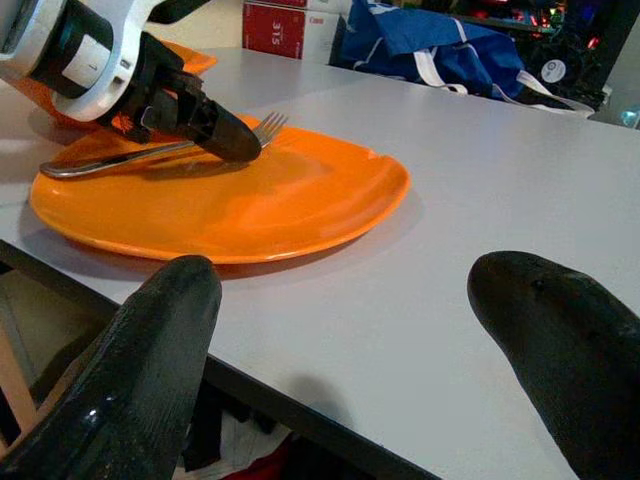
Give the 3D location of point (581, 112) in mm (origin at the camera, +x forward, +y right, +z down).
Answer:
(722, 470, -224)

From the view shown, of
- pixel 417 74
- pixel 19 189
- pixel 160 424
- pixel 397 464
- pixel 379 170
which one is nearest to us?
pixel 160 424

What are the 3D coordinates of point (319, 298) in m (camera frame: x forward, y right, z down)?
(0.183, 0.000, 0.028)

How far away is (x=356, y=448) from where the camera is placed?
0.433ft

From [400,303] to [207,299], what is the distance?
0.11 metres

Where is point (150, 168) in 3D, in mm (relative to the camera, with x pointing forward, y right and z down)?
(272, -114, -46)

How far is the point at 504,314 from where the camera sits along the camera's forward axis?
8.8 cm

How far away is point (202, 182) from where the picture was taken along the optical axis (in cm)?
26.7

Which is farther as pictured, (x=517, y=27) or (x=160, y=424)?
(x=517, y=27)

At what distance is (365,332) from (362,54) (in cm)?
83.5

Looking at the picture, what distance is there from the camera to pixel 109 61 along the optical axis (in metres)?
0.20

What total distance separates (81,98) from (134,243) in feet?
0.26

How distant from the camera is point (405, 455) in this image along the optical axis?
0.408 feet

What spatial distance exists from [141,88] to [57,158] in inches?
3.31

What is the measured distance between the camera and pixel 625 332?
0.06 metres

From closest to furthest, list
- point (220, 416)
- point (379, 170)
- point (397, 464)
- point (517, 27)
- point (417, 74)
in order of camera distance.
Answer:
point (397, 464) → point (379, 170) → point (220, 416) → point (417, 74) → point (517, 27)

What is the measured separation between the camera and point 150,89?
0.22 metres

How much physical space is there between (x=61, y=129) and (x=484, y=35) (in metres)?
0.79

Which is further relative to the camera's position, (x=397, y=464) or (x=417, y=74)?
(x=417, y=74)

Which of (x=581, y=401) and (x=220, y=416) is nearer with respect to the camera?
(x=581, y=401)

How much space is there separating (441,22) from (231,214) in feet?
2.51

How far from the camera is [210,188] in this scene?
0.26 metres

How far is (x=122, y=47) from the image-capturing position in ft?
0.65
